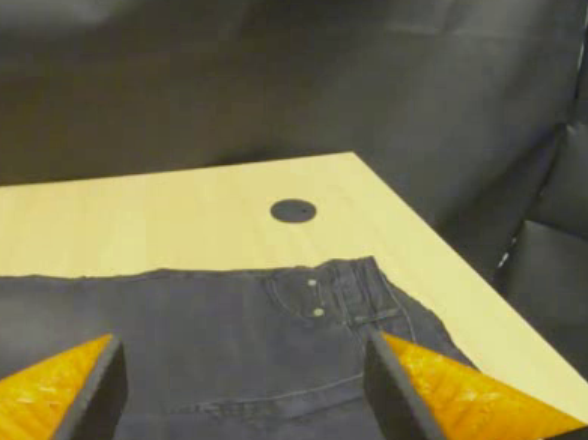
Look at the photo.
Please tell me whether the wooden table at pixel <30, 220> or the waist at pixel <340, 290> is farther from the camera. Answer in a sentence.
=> Out of the wooden table at pixel <30, 220> and the waist at pixel <340, 290>, the one further from the camera is the wooden table.
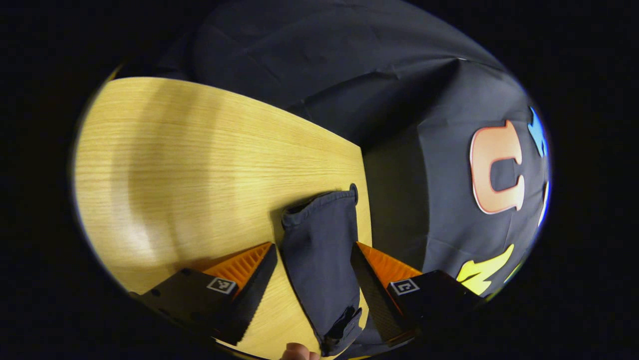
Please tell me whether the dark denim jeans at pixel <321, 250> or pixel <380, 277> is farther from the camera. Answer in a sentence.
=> Out of the dark denim jeans at pixel <321, 250> and pixel <380, 277>, the one further from the camera is the dark denim jeans at pixel <321, 250>.
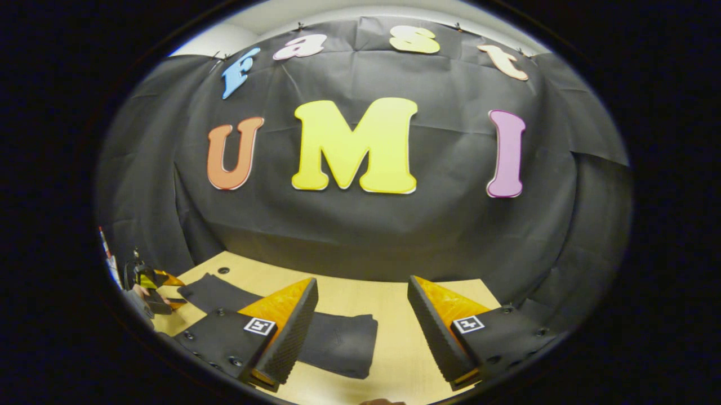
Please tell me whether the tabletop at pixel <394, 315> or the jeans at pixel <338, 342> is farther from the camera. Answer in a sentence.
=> Out of the tabletop at pixel <394, 315> and the jeans at pixel <338, 342>, the one further from the camera is the tabletop.
